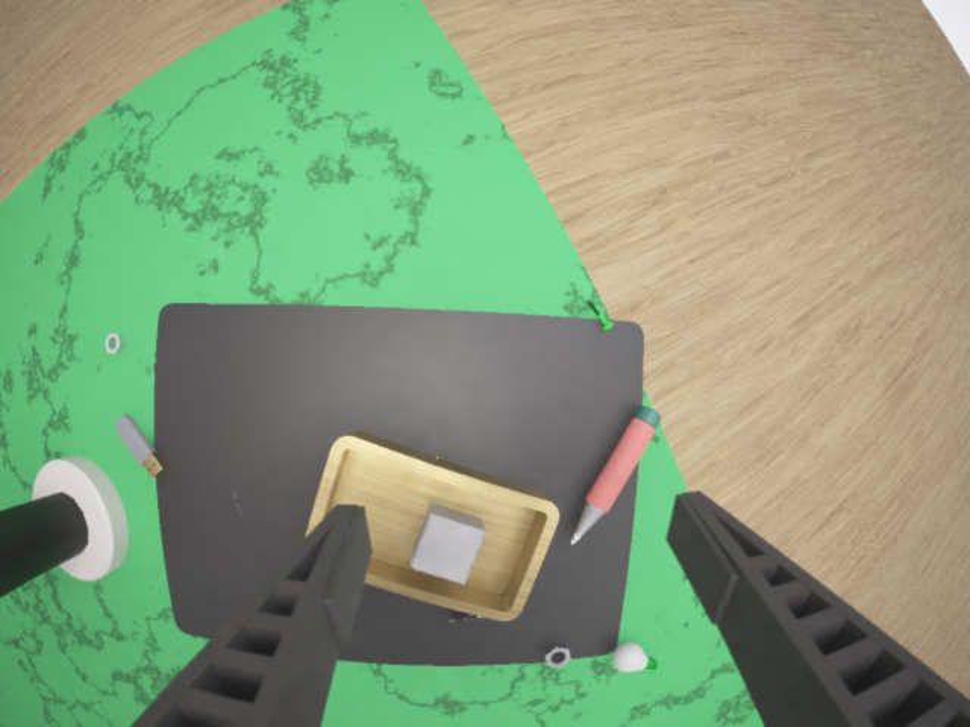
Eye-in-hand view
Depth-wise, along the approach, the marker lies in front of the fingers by 5.6 in.
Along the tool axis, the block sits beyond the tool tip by 4.3 in.
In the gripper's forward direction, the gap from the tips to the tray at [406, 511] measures 5.3 in.
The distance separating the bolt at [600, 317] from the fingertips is 7.6 in.
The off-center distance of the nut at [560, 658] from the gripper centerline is 1.7 in to the right.
